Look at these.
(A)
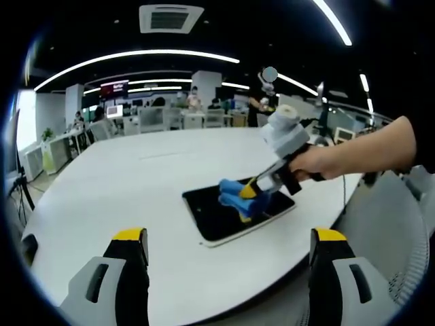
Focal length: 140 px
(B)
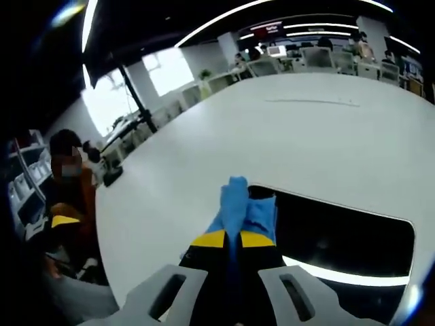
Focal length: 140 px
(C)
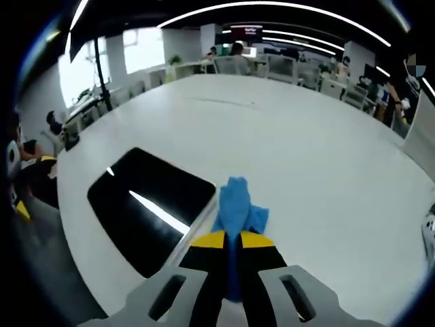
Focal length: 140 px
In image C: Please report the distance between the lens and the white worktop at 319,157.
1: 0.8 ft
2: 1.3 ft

1

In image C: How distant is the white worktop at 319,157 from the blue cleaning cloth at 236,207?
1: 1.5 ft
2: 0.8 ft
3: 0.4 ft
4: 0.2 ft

2

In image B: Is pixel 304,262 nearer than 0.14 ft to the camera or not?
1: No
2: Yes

1

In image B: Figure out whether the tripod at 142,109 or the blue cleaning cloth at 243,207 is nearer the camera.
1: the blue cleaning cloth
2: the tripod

1

